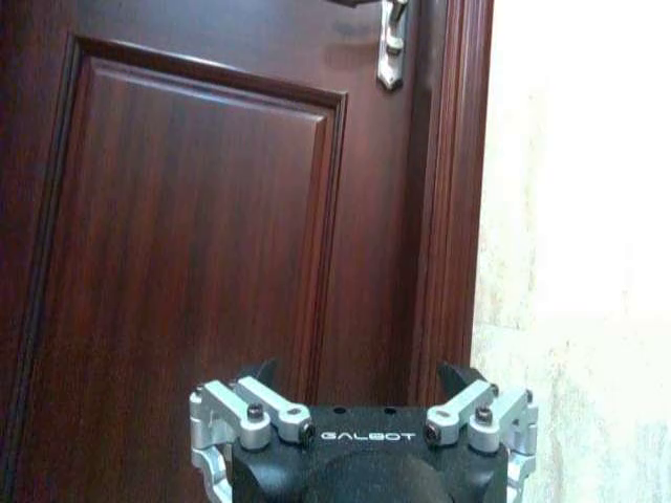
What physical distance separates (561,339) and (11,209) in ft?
2.662

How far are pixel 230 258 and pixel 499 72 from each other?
1.508 ft

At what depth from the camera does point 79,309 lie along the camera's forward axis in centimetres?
50.3

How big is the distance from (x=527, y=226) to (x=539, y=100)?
0.147 m

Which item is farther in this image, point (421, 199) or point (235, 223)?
point (235, 223)

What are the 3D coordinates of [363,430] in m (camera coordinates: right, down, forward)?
(0.007, 0.049, 0.127)

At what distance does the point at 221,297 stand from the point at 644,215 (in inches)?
25.61

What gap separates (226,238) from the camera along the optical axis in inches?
21.16

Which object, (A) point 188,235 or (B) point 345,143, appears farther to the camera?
(B) point 345,143

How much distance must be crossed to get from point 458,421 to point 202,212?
1.624 ft

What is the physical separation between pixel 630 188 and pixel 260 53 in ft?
1.966

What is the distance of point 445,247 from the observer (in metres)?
0.465

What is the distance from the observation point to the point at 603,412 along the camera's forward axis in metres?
0.482

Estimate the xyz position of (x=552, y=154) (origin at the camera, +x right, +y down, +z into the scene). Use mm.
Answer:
(309, -111, 505)

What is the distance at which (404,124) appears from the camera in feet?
1.916

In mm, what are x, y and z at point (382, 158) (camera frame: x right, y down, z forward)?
(65, -121, 576)

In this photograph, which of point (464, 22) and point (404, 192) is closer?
point (464, 22)

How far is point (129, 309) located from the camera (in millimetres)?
512

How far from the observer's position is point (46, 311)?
19.58 inches

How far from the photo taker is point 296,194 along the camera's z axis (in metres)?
0.556

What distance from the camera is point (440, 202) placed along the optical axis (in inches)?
18.55
